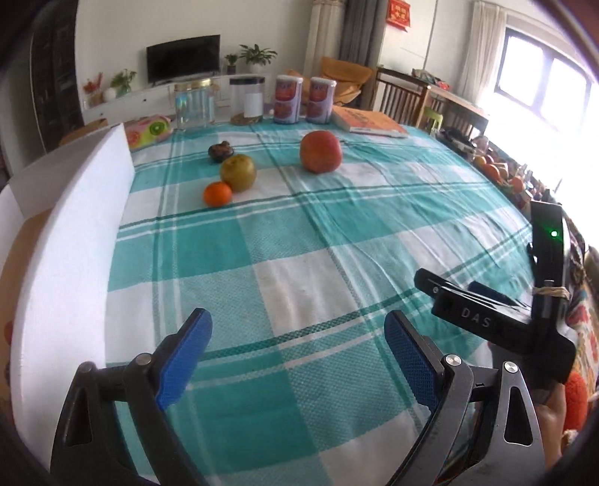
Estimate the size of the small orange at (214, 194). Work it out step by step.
Actual span ≈ 3.7 cm
Endpoints: (202, 198), (232, 190)
Apparent span = √((232 - 202)² + (198 - 190)²) = 31 px
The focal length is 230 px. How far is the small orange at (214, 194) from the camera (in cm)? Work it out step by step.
Distance = focal length × actual span / apparent span = 230 × 3.7 / 31 = 27.5 cm
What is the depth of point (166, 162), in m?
0.344
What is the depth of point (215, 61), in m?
1.885
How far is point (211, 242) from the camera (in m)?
0.234
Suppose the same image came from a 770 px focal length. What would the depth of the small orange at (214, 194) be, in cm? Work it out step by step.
Distance = focal length × actual span / apparent span = 770 × 3.7 / 31 = 91.9 cm
